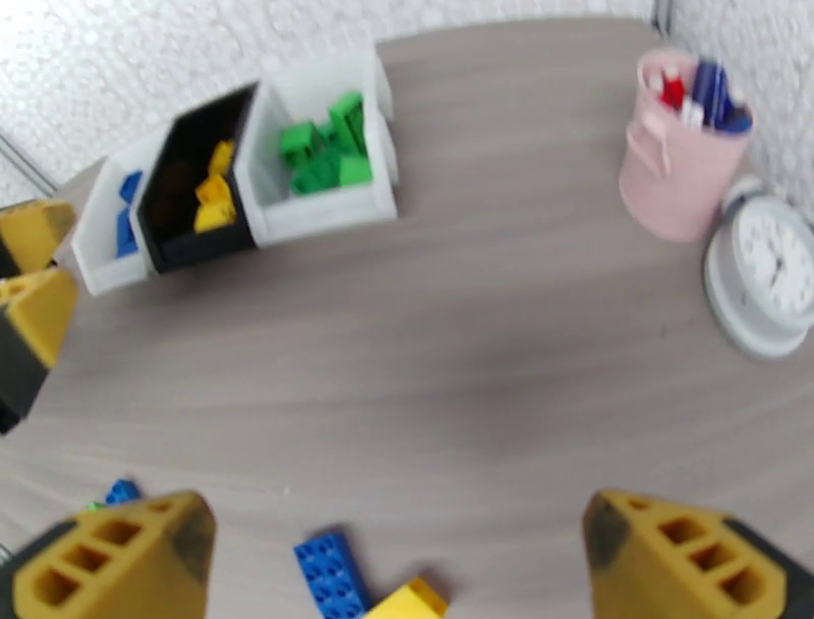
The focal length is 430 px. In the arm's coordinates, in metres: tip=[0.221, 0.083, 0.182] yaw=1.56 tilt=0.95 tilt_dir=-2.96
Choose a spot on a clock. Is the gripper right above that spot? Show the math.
Clock: at (758, 261)
Spot straight below the gripper: (480, 508)
Offset right in the image ≈ 0.212 m
Offset up in the image ≈ 0.122 m
Image right, in the arm's axes = (cos(yaw), sin(yaw)) = (cos(1.56), sin(1.56)) = (0.011, 1.000)
Image up, in the arm's axes = (-sin(yaw), cos(yaw)) = (-1.000, 0.011)
Move = offset right × image right + offset up × image up = 0.212 × (0.011, 1.000) + 0.122 × (-1.000, 0.011) = (-0.120, 0.213) m
Goal = tip + move = (0.221, 0.083) + (-0.120, 0.213) = (0.101, 0.296) m
Distance to move = √((-0.120)² + 0.213²) = 0.244 m
Lined up (within 0.02 m)? 0.244 ≥ 0.02, so no
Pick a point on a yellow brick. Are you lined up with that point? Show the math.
Yellow brick: at (413, 601)
Spot straight below the gripper: (480, 508)
Offset right in the image ≈ -0.036 m
Offset up in the image ≈ -0.055 m
Image right, in the arm's axes = (cos(yaw), sin(yaw)) = (cos(1.56), sin(1.56)) = (0.011, 1.000)
Image up, in the arm's axes = (-sin(yaw), cos(yaw)) = (-1.000, 0.011)
Move = offset right × image right + offset up × image up = -0.036 × (0.011, 1.000) + (-0.055) × (-1.000, 0.011) = (0.055, -0.037) m
Goal = tip + move = (0.221, 0.083) + (0.055, -0.037) = (0.276, 0.046) m
Distance to move = √(0.055² + (-0.037)²) = 0.066 m
Lined up (within 0.02 m)? 0.066 ≥ 0.02, so no
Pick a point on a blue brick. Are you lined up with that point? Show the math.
Blue brick: at (324, 557)
Spot straight below the gripper: (480, 508)
Offset right in the image ≈ -0.097 m
Offset up in the image ≈ -0.032 m
Image right, in the arm's axes = (cos(yaw), sin(yaw)) = (cos(1.56), sin(1.56)) = (0.011, 1.000)
Image up, in the arm's axes = (-sin(yaw), cos(yaw)) = (-1.000, 0.011)
Move = offset right × image right + offset up × image up = -0.097 × (0.011, 1.000) + (-0.032) × (-1.000, 0.011) = (0.031, -0.097) m
Goal = tip + move = (0.221, 0.083) + (0.031, -0.097) = (0.252, -0.014) m
Distance to move = √(0.031² + (-0.097)²) = 0.102 m
Lined up (within 0.02 m)? 0.102 ≥ 0.02, so no
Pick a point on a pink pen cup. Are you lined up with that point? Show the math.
Pink pen cup: at (680, 168)
Spot straight below the gripper: (480, 508)
Offset right in the image ≈ 0.158 m
Offset up in the image ≈ 0.182 m
Image right, in the arm's axes = (cos(yaw), sin(yaw)) = (cos(1.56), sin(1.56)) = (0.011, 1.000)
Image up, in the arm's axes = (-sin(yaw), cos(yaw)) = (-1.000, 0.011)
Move = offset right × image right + offset up × image up = 0.158 × (0.011, 1.000) + 0.182 × (-1.000, 0.011) = (-0.180, 0.160) m
Goal = tip + move = (0.221, 0.083) + (-0.180, 0.160) = (0.041, 0.243) m
Distance to move = √((-0.180)² + 0.160²) = 0.241 m
Lined up (within 0.02 m)? 0.241 ≥ 0.02, so no
